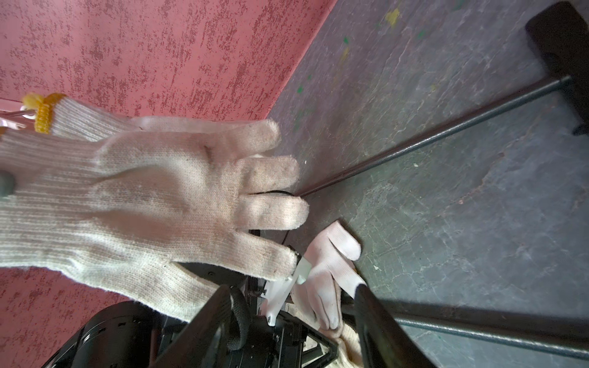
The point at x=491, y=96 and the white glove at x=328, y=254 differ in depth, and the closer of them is the point at x=491, y=96.
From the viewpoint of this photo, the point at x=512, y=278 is 185 millimeters away.
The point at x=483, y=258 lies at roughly 202 millimeters from the camera.
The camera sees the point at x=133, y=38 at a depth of 482 millimeters.
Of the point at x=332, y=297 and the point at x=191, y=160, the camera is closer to the point at x=191, y=160.
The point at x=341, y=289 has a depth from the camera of 316 millimeters.
